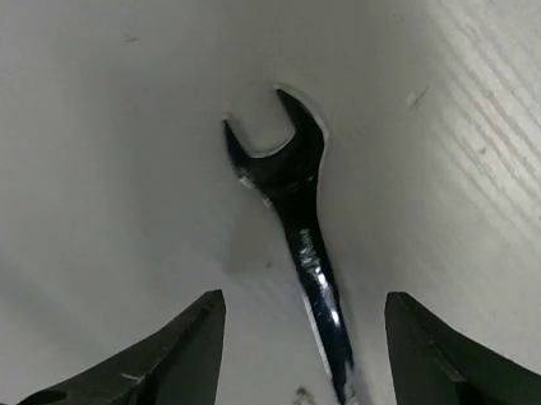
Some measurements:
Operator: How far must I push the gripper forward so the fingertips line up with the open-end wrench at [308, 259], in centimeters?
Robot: 1.3 centimeters.
